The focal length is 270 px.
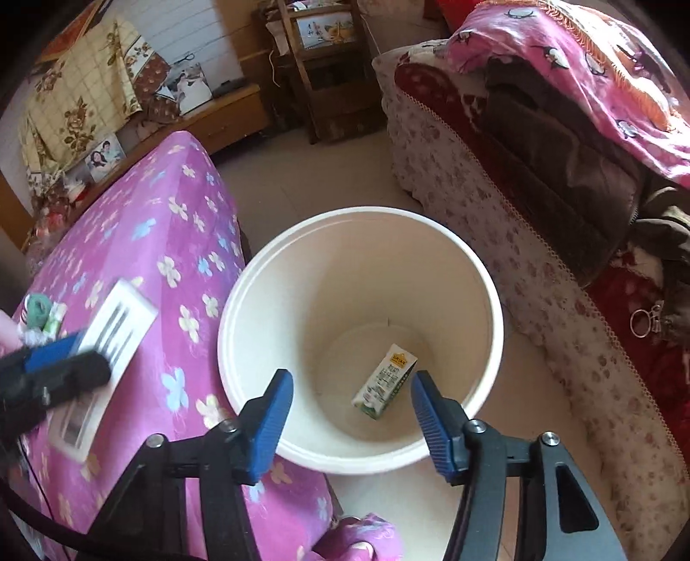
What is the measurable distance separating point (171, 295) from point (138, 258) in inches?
2.14

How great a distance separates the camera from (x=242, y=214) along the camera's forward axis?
94.9 centimetres

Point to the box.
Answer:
[117, 328]

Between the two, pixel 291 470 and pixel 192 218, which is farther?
pixel 192 218

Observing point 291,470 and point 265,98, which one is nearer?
point 291,470

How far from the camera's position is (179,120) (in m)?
0.925

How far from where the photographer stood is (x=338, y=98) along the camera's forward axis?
3.075 feet

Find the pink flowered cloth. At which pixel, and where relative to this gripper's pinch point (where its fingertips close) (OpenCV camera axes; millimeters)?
(151, 259), offset (-197, -81, 78)

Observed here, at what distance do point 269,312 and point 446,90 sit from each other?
0.467 metres

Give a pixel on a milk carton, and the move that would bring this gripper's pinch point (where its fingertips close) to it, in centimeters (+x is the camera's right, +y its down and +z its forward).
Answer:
[385, 381], offset (5.4, 8.2, 26.7)

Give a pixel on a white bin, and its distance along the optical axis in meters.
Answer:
(484,278), 0.213 meters

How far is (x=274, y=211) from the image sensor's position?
3.000ft

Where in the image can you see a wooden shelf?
(319, 65)

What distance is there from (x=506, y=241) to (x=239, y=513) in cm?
50.7

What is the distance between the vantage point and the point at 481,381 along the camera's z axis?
175 mm

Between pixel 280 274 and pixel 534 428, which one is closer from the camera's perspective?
pixel 280 274

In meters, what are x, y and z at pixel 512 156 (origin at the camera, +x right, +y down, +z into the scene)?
(0.213, -0.195, 0.259)

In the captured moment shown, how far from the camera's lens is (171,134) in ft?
1.479

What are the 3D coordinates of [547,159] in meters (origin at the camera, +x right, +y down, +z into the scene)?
(0.242, -0.177, 0.220)

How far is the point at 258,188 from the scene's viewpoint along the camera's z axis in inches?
40.38

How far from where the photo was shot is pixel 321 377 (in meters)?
0.435

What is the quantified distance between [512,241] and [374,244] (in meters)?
0.270
